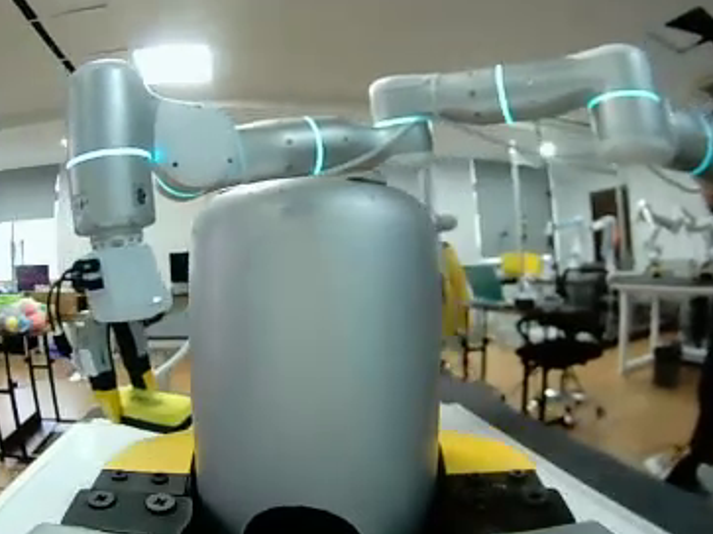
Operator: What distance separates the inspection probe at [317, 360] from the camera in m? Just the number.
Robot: 0.067
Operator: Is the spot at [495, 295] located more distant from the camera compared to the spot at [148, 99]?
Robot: Yes
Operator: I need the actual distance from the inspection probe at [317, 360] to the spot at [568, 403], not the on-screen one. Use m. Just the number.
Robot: 2.789
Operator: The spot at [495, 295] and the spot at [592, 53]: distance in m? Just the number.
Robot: 1.942
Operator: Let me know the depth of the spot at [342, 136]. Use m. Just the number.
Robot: 0.624
